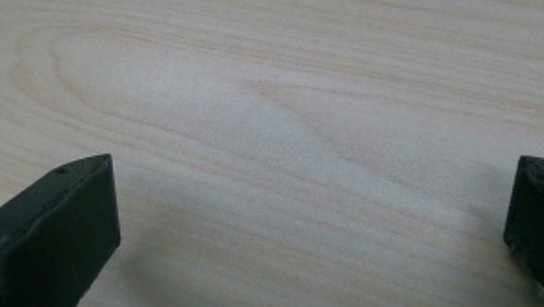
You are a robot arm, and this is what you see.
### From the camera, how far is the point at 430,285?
Looking through the camera, the point at 430,285 is about 9.4 cm away.

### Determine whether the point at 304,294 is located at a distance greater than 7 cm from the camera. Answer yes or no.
yes

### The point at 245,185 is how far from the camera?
Measured from the camera, the point at 245,185 is 10.8 cm away.

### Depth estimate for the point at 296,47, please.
The camera is separated from the point at 296,47 by 12.8 cm.

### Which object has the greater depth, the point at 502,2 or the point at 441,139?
Measured from the camera, the farther of the point at 502,2 and the point at 441,139 is the point at 502,2.

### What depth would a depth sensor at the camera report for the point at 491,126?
The point at 491,126 is at a depth of 11.1 cm.

